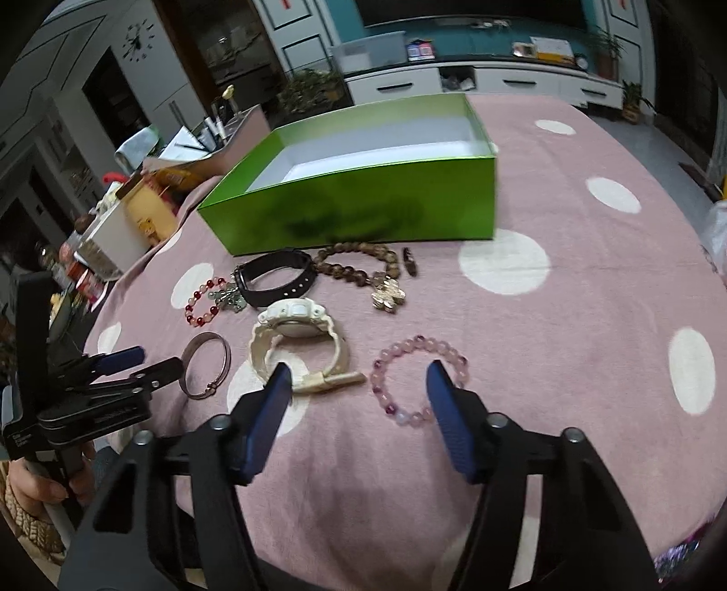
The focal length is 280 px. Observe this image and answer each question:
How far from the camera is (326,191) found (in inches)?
7.94

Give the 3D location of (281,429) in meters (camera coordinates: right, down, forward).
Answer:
(-0.050, 0.086, 0.160)

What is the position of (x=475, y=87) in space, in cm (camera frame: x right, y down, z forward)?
(74.7, -134.1, 132.5)

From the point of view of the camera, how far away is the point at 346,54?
4.212 ft

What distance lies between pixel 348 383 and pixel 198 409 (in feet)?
0.425

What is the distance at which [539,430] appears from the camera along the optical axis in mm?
116

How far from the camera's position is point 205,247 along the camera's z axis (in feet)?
1.109

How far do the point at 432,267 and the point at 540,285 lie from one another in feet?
0.274

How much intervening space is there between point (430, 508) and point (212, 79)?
3172 millimetres

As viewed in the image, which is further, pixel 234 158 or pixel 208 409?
pixel 234 158

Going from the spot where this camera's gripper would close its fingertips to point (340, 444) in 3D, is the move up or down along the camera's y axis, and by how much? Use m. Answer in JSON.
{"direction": "down", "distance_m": 0.050}

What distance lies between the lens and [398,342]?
17.5 cm

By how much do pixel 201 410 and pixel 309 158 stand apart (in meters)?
0.367

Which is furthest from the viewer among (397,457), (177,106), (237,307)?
(177,106)

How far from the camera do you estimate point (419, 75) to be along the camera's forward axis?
4.338ft

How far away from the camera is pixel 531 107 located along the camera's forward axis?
0.368 m

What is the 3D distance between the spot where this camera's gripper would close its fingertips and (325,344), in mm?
68

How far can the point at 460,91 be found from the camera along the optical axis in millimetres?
1388

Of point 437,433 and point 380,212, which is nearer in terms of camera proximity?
point 437,433

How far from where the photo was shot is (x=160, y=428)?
0.590 ft

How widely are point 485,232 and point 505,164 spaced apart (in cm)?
13.9

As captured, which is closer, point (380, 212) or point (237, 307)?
point (380, 212)

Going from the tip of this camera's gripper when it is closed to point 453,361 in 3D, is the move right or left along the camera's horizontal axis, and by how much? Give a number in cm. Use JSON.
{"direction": "right", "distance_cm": 5.4}

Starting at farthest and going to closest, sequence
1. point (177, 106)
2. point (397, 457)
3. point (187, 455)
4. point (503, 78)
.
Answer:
point (177, 106) → point (503, 78) → point (397, 457) → point (187, 455)

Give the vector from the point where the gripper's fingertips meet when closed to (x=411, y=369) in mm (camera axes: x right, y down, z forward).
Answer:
(30, 8, 34)

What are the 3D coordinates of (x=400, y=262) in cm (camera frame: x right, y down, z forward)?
(3.2, -2.6, 21.8)

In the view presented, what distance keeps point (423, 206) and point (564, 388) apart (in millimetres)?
156
